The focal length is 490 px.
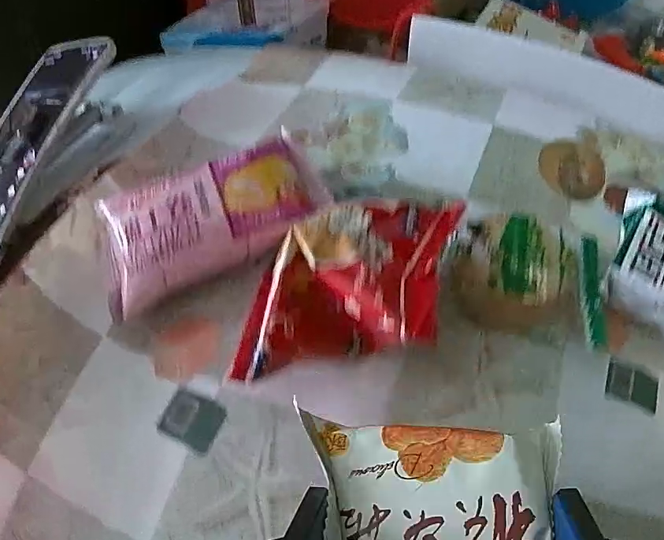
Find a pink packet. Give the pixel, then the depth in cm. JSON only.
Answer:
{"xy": [181, 228], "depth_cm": 18.8}

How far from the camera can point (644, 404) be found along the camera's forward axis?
159 mm

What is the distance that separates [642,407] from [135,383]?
0.203 metres

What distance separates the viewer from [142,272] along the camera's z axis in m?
0.185

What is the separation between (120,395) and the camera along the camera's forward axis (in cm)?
17.6

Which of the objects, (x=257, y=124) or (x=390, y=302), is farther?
(x=257, y=124)

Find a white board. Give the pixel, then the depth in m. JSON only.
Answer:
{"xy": [598, 93], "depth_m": 0.298}

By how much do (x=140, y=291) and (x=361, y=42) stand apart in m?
0.387

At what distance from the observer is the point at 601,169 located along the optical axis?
0.802ft

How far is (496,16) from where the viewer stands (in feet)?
1.301

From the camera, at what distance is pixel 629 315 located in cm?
18.1

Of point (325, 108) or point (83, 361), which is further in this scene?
point (325, 108)

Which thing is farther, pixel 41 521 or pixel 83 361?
pixel 83 361

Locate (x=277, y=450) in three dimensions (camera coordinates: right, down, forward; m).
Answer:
(-0.020, 0.060, 0.158)

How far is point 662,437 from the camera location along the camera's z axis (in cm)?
14.8

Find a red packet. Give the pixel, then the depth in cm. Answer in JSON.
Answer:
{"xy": [354, 283], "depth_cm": 14.2}

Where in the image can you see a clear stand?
(61, 150)

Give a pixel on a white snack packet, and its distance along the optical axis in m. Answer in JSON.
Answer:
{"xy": [433, 465], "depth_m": 0.109}

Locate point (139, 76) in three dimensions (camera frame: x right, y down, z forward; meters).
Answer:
(-0.171, -0.171, 0.373)

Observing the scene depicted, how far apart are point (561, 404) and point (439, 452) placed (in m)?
0.078

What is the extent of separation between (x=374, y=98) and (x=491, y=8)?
0.217m

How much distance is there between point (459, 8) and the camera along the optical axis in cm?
43.7
